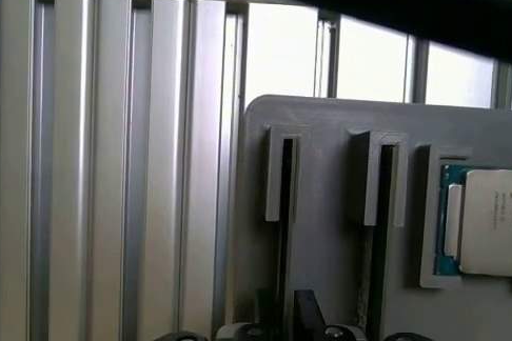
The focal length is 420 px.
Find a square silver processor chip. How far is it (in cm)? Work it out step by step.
Pixel: (509, 204)
Opposite edges: (503, 276), (511, 171)
Size in pixels = sqrt((511 - 503)**2 + (276 - 171)**2) = 105 px
True size ~ 4.2 cm
Depth = focal length * true size / size in pixels = 420 * 4.2 / 105 = 16.8 cm
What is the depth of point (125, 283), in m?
0.181
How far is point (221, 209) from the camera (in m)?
0.181
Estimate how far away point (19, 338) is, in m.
0.179
